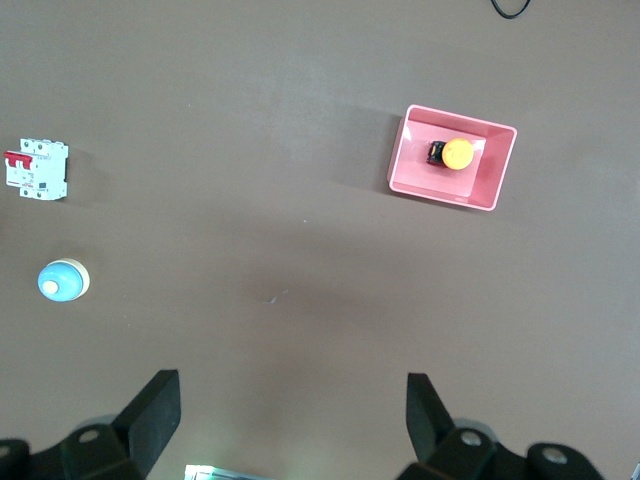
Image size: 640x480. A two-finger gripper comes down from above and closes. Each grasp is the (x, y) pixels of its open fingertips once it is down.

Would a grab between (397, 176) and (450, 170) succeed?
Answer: No

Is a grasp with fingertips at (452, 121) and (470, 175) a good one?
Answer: Yes

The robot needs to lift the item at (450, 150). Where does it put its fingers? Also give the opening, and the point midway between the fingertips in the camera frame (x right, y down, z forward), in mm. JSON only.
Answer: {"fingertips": [[448, 176], [451, 130]], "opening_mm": 59, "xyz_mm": [166, -114, 502]}

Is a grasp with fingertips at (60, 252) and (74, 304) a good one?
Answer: Yes

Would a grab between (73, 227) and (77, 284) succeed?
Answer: No

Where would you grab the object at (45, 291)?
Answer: [[52, 255], [82, 301]]

